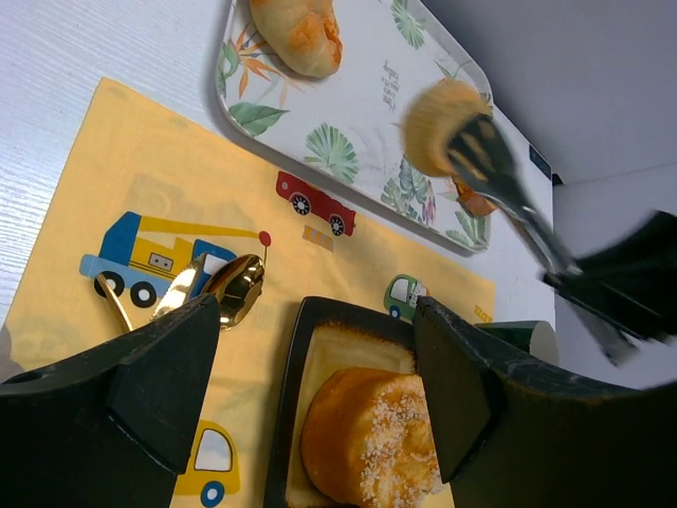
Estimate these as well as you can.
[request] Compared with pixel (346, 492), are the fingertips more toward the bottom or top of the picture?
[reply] The fingertips are closer to the top edge than pixel (346, 492).
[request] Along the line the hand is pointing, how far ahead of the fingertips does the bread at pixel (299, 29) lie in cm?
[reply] About 30.1 cm along the axis.
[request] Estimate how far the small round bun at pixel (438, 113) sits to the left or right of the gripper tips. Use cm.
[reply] My estimate is 8.1 cm to the right.
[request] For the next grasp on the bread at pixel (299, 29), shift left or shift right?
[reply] Left, judging by the image.
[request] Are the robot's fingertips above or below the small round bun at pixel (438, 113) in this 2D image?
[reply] In the 2D image, the robot's fingertips are below the small round bun at pixel (438, 113).
